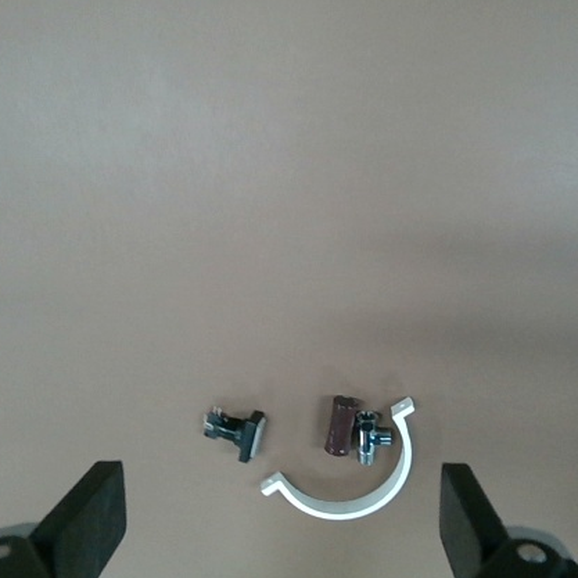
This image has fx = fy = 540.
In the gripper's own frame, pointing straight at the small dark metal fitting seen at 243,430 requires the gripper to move down.
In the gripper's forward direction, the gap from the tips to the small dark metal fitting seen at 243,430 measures 0.419 meters.
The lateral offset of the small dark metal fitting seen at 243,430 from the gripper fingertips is 0.071 meters to the left.
